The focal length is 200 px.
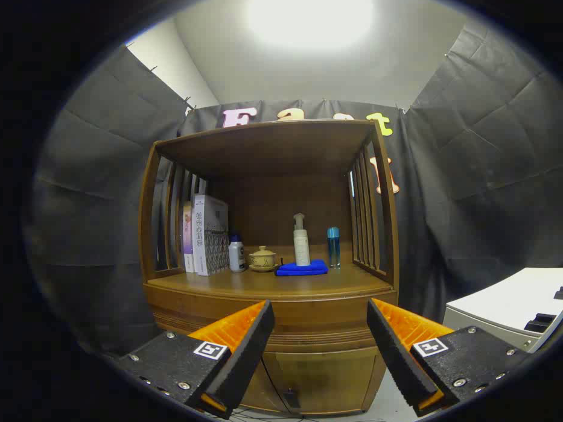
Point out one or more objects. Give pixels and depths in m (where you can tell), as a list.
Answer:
- lidded tea cup [262, 260]: 0.556 m
- cabinet doors [318, 374]
- wooden cabinet [312, 314]: 0.299 m
- folded blue cloth [302, 268]: 0.498 m
- pump bottle [301, 241]: 0.590 m
- small white bottle [236, 253]: 0.565 m

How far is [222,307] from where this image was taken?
1.058 ft

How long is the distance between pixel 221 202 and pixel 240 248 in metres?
0.184

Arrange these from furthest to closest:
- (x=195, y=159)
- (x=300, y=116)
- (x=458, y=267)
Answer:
(x=300, y=116), (x=458, y=267), (x=195, y=159)

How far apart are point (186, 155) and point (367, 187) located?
500mm

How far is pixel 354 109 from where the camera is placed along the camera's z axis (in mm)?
1268

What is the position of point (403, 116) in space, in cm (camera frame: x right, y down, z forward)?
(89.9, -87.9, 115.5)

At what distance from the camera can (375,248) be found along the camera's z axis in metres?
0.400

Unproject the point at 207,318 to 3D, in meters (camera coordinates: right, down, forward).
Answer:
(-0.160, 0.240, 0.324)

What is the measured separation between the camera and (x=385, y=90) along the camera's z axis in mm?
1714

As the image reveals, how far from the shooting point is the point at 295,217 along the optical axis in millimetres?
627

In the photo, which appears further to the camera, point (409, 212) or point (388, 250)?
point (409, 212)

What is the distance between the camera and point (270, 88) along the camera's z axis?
209.8 cm

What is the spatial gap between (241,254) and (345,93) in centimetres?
244.9

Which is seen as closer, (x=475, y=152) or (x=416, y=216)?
(x=475, y=152)

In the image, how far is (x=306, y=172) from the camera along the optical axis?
681 mm

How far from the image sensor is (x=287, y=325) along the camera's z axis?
0.300 meters

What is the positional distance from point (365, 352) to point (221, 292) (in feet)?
1.011
